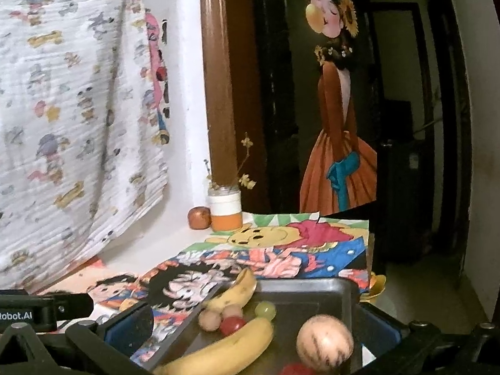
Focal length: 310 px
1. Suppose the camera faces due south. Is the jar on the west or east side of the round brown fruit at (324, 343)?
east
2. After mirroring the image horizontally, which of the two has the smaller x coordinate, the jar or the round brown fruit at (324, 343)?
the round brown fruit
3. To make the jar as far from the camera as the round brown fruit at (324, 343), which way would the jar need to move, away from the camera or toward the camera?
toward the camera
